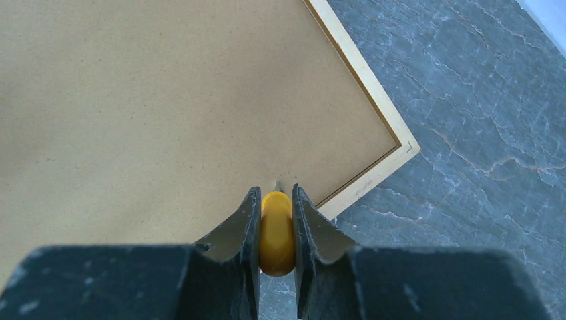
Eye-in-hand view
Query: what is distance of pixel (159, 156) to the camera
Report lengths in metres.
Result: 0.234 metres
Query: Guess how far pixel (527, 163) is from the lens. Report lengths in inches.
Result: 12.1 inches
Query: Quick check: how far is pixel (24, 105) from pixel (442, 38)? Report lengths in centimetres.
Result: 38.1 centimetres
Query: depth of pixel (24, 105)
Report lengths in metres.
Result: 0.218 metres
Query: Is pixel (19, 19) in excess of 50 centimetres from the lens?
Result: nope
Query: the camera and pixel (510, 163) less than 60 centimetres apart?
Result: yep
